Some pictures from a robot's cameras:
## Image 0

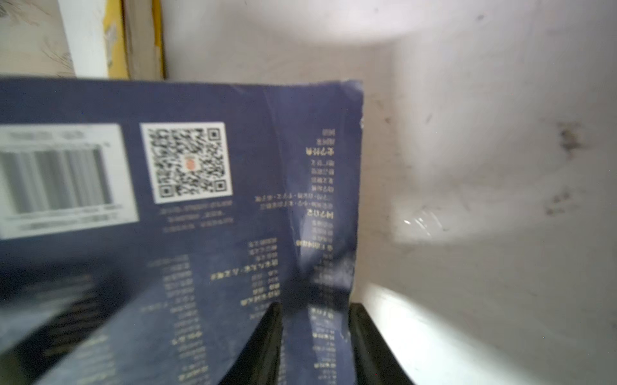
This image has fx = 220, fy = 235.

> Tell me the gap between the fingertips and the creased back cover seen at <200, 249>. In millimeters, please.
53
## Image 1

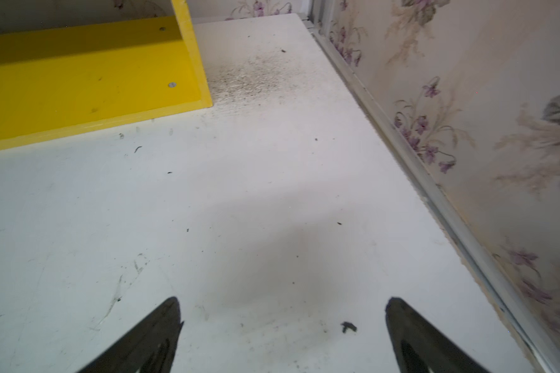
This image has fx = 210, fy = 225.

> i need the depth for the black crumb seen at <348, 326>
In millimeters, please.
169
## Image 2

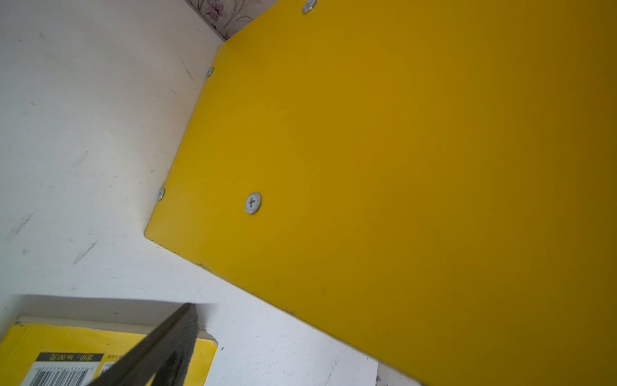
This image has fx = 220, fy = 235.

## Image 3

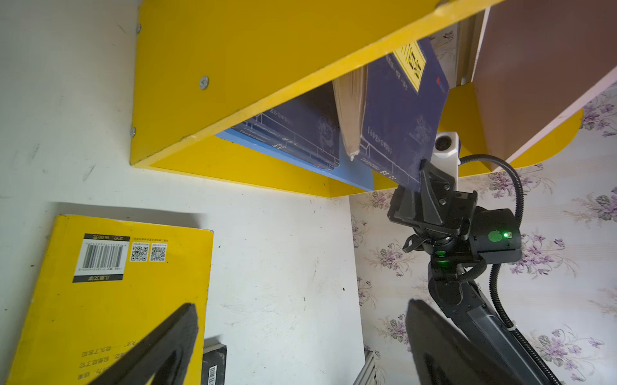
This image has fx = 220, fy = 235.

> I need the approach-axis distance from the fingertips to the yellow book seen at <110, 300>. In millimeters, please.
78
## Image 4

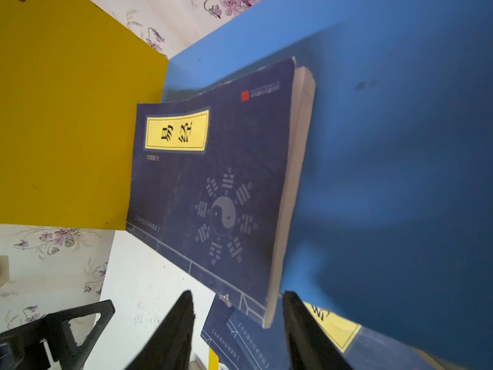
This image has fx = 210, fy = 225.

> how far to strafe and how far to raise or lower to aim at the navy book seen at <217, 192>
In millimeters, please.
left 10 and up 21
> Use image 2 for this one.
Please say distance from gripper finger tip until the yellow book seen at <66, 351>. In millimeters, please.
174
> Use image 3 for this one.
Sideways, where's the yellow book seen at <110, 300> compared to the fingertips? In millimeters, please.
left 179
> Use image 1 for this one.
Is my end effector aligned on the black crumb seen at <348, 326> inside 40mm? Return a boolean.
False
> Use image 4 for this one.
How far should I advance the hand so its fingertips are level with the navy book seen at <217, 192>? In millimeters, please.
58
